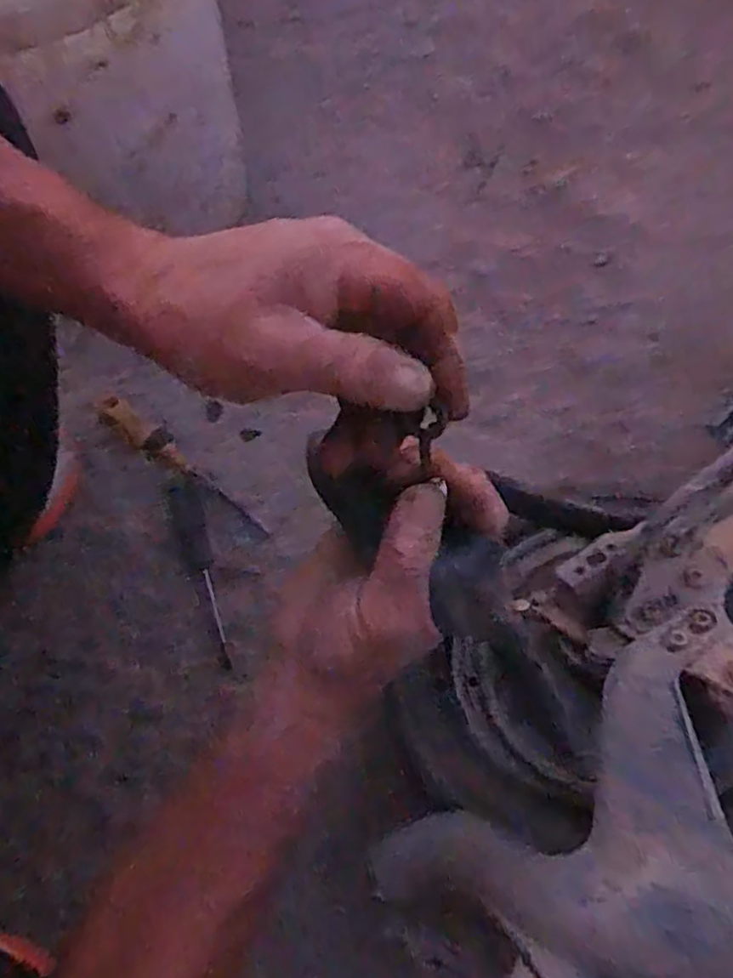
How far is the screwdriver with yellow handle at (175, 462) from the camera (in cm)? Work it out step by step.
Opposite edges: (98, 408), (268, 529)
Actual size ≈ 20.8 cm
Size in the image = sqrt((268 - 98)^2 + (529 - 408)^2) = 209 px
Focal length ≈ 660 px
Depth = focal length * actual size / size in the image = 660 * 20.8 / 209 = 65.7 cm
